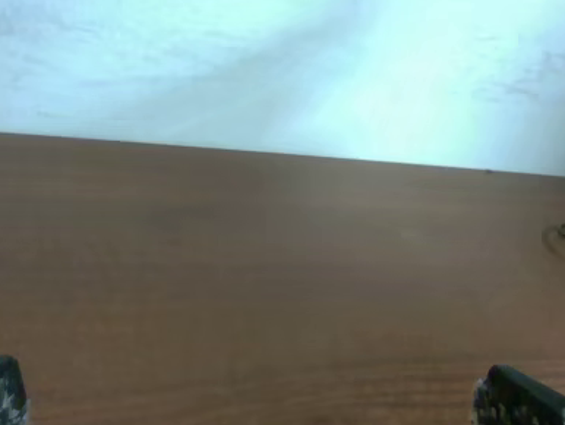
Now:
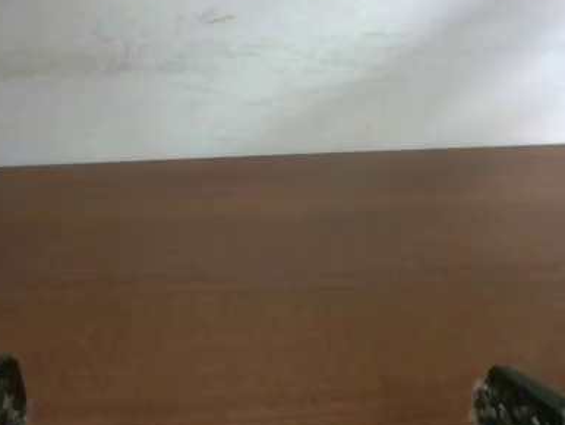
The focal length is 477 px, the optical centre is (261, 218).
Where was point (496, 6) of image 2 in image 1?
[328, 29]
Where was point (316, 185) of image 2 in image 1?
[146, 175]
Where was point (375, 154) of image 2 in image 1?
[209, 151]
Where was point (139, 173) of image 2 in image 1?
out of view
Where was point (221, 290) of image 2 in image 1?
[26, 279]
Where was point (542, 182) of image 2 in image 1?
[351, 193]
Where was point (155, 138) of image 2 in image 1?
out of view
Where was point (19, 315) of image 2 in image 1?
out of view
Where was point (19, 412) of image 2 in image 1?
on the gripper
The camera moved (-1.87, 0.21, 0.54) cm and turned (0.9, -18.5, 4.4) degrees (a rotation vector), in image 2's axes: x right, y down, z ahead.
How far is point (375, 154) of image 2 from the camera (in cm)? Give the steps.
In image 1: (209, 151)
Lens distortion: small
Without the rotation = (209, 151) rotated by (-0.9, 18.5, -4.4) degrees = (360, 156)
Parallax in x = 360 - 375 = -15 px
Pixels from centre = 360 - 261 = 99 px
Depth = (focal length * move right - pixels from centre * move ahead) / parallax = (477 * (-1.87) - 99 * 0.54) / (-15) = (-891.99 - 53.46) / (-15) = -945.45 / (-15) = 63.0 cm
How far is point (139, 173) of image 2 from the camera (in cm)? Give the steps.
In image 1: out of view, so can't triangulate
Depth ≈ 59.9 cm
